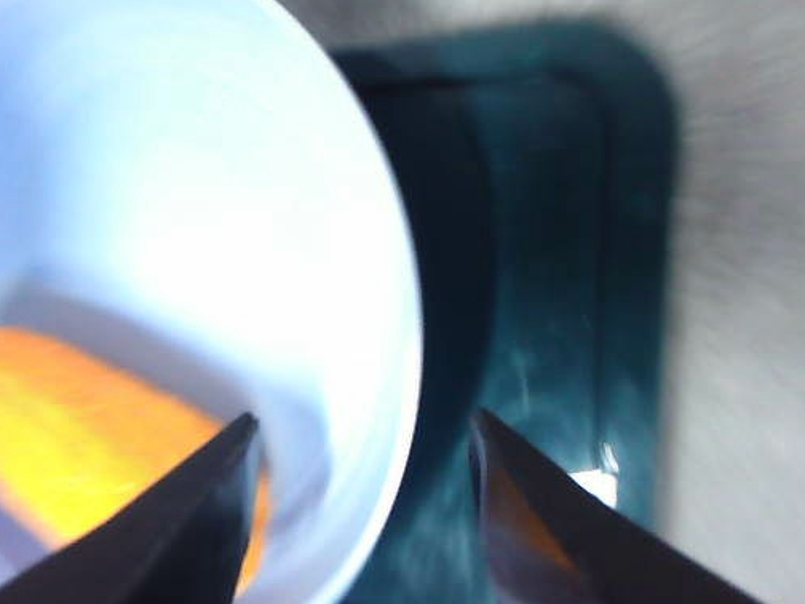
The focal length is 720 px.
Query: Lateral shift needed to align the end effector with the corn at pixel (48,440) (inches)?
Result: 3.3 inches left
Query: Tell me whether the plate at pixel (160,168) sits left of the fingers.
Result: yes
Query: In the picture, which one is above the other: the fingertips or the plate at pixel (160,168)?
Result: the plate at pixel (160,168)
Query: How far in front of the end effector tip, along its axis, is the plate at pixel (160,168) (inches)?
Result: about 4.5 inches
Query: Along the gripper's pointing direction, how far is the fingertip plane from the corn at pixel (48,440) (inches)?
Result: about 2.3 inches
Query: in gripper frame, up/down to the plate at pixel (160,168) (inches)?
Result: 0.7 inches up
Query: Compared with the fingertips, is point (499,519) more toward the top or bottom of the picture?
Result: bottom
